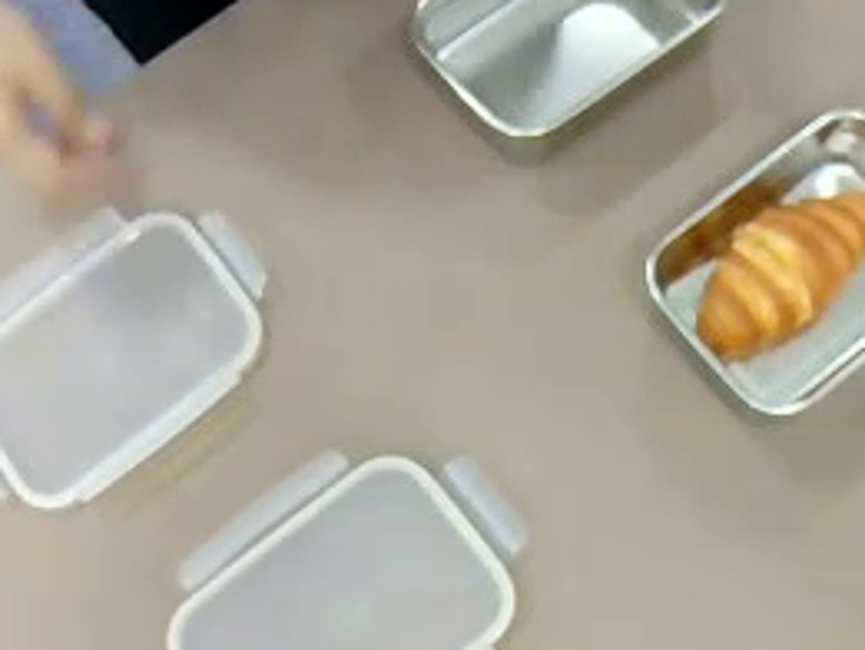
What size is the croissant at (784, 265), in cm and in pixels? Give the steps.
Real size ≈ 12.4 cm
Edge pixels: (719, 356), (836, 195)
Size in the image = √((836 - 719)² + (356 - 195)²) = 199 px
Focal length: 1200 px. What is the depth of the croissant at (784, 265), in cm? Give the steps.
Distance from the camera = focal length · real size / size in the image = 1200 · 12.4 / 199 = 74.8 cm
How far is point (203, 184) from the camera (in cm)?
75.4
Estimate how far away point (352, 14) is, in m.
0.783
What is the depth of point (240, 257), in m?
0.733
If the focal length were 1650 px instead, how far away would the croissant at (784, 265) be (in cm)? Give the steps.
Distance from the camera = focal length · real size / size in the image = 1650 · 12.4 / 199 = 102.8 cm
